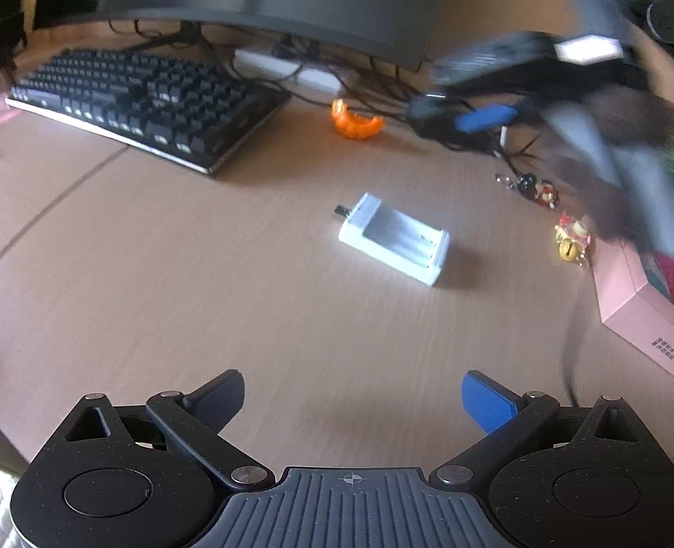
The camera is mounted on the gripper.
What's the z-distance of pixel (320, 316) from the camera?
22.1 cm, roughly.
If you stretched a string from pixel (493, 280) straight to pixel (320, 316), how long would it be?
It comes to 15.8 cm.
Tell me if pixel (269, 323) is nearer to the camera than 40 cm. Answer yes or no.
yes
Who's farther from the camera here, pixel (194, 512) or pixel (481, 236)?
That's pixel (481, 236).
Which one's further back, pixel (368, 67) or pixel (587, 339)?
Probably pixel (368, 67).
How far is pixel (269, 323) to pixel (481, 236)?
Somewhere around 21.8 cm.
What distance is pixel (493, 280) from the camera at?
It's roughly 27.9 cm from the lens.
Distance, pixel (194, 512) to pixel (368, 67)?
Approximately 55.4 cm.
